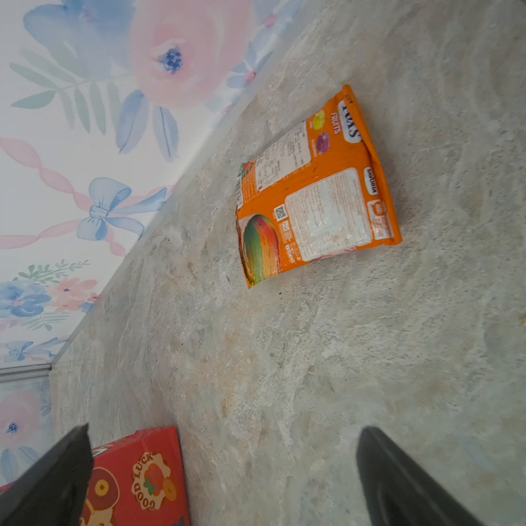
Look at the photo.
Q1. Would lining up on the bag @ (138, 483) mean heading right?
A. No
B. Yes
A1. A

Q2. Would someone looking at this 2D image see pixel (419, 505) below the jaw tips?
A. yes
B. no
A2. A

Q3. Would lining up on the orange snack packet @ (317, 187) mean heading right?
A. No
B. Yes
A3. B

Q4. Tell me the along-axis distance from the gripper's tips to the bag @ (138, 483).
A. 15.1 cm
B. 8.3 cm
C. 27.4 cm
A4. A

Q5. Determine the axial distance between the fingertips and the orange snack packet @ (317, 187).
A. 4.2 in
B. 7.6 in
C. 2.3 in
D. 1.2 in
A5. B

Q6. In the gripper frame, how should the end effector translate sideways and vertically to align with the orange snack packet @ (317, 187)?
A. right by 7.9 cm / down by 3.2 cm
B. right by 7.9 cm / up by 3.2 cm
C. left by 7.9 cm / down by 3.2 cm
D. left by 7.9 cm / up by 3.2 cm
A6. B

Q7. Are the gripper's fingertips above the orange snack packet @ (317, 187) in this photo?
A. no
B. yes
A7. A

